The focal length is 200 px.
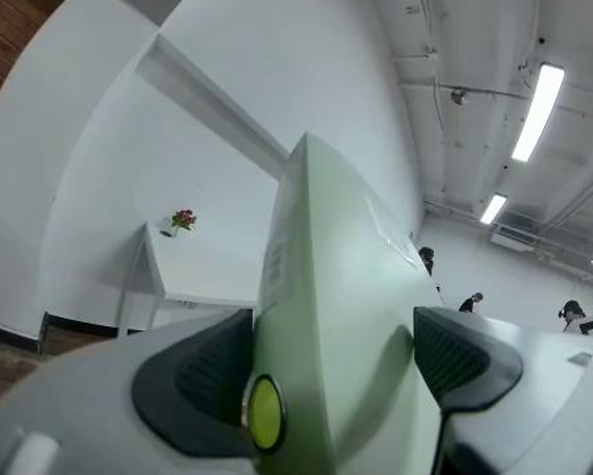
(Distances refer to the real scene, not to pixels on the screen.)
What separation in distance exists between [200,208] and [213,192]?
4.76 inches

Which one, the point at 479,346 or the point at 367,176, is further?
the point at 367,176

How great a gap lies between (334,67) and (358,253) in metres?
1.612

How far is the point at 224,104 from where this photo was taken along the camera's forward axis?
3.233ft

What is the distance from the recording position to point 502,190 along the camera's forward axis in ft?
7.806

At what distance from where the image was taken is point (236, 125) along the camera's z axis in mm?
1092

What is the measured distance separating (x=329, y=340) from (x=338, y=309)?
1.7 centimetres

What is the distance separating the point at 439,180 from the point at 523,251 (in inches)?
131.19

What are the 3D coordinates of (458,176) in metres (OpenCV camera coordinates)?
(3.042, -1.123, 2.865)

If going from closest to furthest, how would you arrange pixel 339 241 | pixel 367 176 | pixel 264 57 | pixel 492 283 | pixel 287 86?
pixel 339 241, pixel 264 57, pixel 287 86, pixel 367 176, pixel 492 283

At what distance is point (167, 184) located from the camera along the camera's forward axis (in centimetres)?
98.8

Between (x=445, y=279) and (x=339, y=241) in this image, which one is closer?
(x=339, y=241)

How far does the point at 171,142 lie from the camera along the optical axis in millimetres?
916

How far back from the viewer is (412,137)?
243.8 cm

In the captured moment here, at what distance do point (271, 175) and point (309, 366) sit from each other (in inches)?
56.25

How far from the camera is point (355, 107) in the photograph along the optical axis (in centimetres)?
143.5

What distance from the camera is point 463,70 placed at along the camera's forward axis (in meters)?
1.204

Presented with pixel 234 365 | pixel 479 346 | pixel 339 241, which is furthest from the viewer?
pixel 339 241

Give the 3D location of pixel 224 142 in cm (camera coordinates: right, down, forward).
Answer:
(-44.4, -54.3, 109.8)

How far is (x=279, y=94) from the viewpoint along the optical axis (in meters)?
0.999

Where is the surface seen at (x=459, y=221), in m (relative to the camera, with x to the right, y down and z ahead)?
(4.233, -0.333, 4.093)

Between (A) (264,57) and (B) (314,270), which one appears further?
(A) (264,57)
